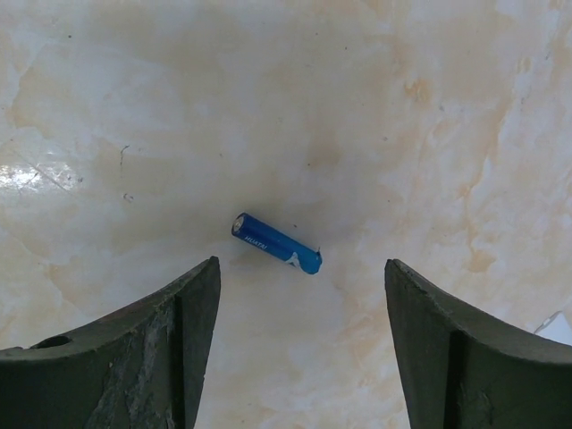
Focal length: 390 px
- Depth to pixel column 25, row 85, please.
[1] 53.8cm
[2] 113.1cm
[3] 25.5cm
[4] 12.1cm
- 4
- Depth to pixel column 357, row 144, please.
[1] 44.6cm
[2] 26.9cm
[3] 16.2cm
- 3
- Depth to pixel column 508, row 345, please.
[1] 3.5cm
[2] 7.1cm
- 2
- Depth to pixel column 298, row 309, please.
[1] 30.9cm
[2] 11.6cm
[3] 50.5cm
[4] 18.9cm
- 4
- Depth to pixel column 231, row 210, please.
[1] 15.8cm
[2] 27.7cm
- 1
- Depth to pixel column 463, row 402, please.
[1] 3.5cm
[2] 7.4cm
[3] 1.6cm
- 2
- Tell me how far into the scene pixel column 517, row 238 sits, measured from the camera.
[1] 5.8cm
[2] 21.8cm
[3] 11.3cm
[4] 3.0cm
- 2
